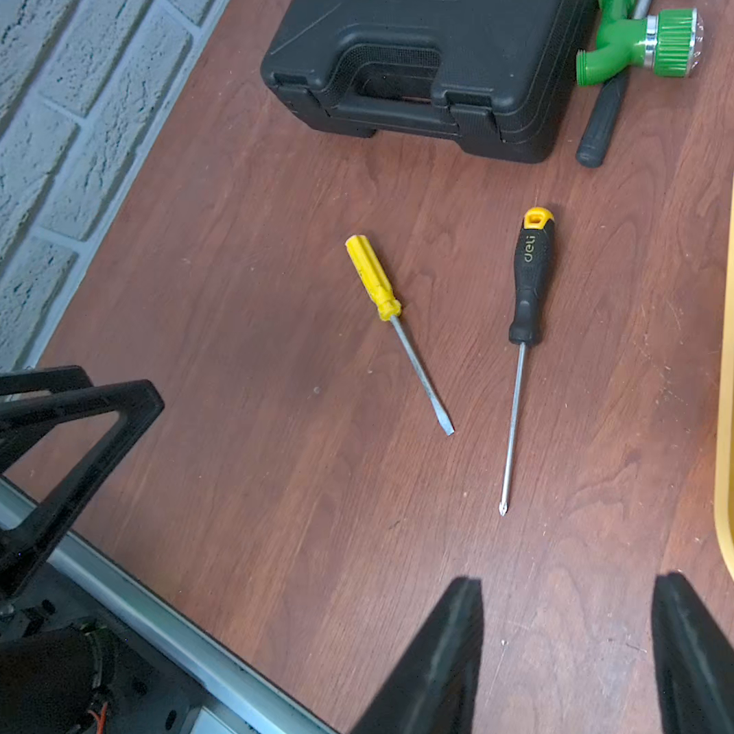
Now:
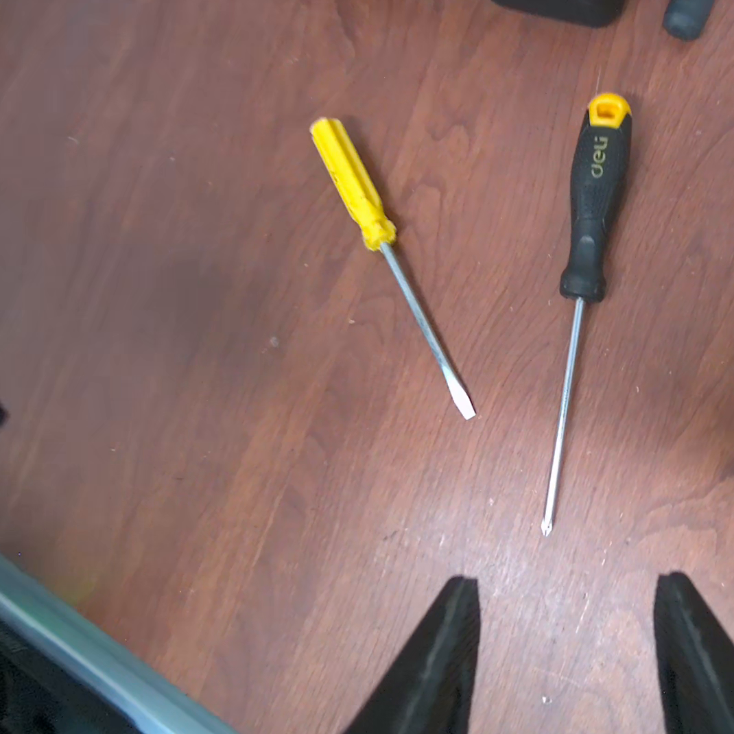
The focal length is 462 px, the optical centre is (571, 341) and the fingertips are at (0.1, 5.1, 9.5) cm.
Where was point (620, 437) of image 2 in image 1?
[554, 440]
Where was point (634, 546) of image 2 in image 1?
[565, 519]
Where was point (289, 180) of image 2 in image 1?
[331, 278]
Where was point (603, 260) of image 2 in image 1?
[538, 316]
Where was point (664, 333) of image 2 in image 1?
[583, 364]
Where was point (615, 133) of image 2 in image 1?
[540, 232]
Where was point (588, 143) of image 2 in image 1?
[523, 240]
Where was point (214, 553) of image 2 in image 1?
[268, 549]
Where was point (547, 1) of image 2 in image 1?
[497, 152]
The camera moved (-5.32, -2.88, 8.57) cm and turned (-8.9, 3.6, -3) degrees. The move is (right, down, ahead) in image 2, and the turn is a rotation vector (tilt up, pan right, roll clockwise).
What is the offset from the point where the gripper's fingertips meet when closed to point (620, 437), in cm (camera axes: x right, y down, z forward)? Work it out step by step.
Same point in image 1: (554, 440)
Lens distortion: small
Without the rotation = (554, 440) rotated by (8.9, -3.6, 3) degrees = (522, 365)
Parallax in x = 522 - 620 = -98 px
Pixels from centre = 522 - 571 = -49 px
Depth = (focal length · move right - pixels from centre · move ahead) / parallax = (462 · (-5.32) - (-49) · 8.57) / (-98) = (-2457.84 - (-419.93)) / (-98) = -2037.91 / (-98) = 20.8 cm
Right of the camera ≈ 2.2 cm
Down from the camera ≈ 4.0 cm
From the fingertips = (right, down, depth) - fingertips = (2.2, 4.0, 20.8) - (0.1, 5.1, 9.5) = (2.1, -1.1, 11.3) cm
If I closed now, would that point be between the fingertips? no
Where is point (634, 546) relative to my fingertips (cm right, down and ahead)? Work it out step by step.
Same point in image 1: (565, 519)
Lens distortion: small
Without the rotation = (565, 519) rotated by (8.9, -3.6, 3) degrees = (530, 440)
Parallax in y = 440 - 546 = -106 px
Pixels from centre = 440 - 341 = 99 px
Depth = (focal length · move down - pixels from centre · move ahead) / parallax = (462 · (-2.88) - 99 · 8.57) / (-106) = (-1330.56 - 848.43) / (-106) = -2178.99 / (-106) = 20.6 cm
Right of the camera ≈ 2.8 cm
Down from the camera ≈ 8.5 cm
From the fingertips = (right, down, depth) - fingertips = (2.8, 8.5, 20.6) - (0.1, 5.1, 9.5) = (2.7, 3.4, 11.1) cm
If I closed now, would that point be between the fingertips? no
